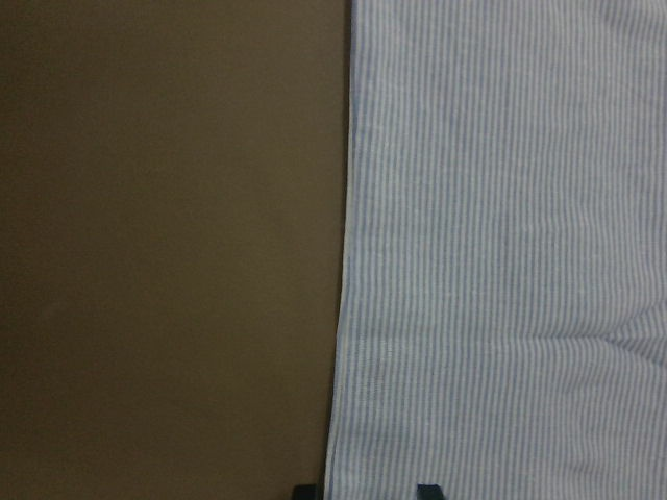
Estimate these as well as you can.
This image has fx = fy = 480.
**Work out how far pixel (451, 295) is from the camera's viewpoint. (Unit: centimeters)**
16.9

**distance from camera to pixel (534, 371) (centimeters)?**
17.4

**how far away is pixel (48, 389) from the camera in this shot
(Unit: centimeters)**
14.2

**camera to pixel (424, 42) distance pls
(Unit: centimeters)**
17.1

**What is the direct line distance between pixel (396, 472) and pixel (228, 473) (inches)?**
2.2

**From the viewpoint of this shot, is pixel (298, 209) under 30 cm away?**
Yes

